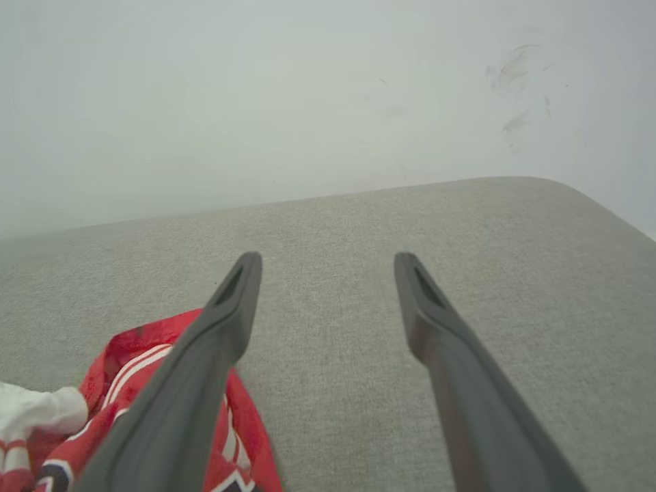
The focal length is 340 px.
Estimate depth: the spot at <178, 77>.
518 mm
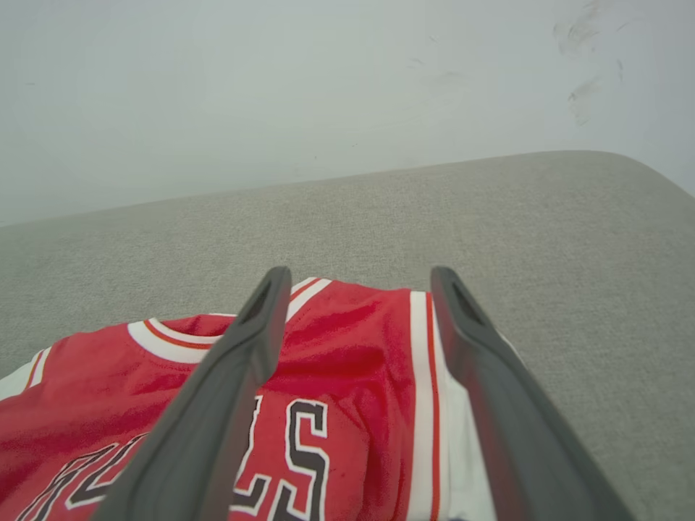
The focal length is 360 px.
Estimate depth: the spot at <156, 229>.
413 mm
